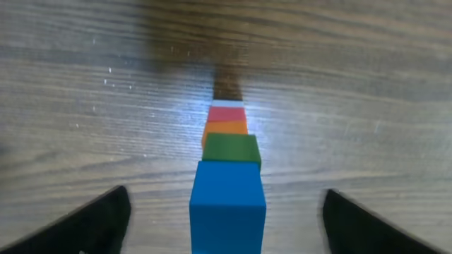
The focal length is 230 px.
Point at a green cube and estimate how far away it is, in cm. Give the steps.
Pixel: (228, 147)
Opposite edges: (206, 144), (259, 152)
Span in pixels = sqrt((259 - 206)**2 + (152 - 144)**2) = 54 px
Actual span ~ 2.7 cm
Depth = focal length * actual span / span in pixels = 230 * 2.7 / 54 = 11.5 cm
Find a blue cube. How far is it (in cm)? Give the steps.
Pixel: (228, 207)
Opposite edges: (189, 207), (265, 207)
Span in pixels = 265 - 189 = 76 px
Actual span ~ 2.7 cm
Depth = focal length * actual span / span in pixels = 230 * 2.7 / 76 = 8.2 cm
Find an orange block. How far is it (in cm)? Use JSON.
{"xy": [236, 127], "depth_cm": 13.9}
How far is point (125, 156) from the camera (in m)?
0.22
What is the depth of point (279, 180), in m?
0.23
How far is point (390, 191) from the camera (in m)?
0.23
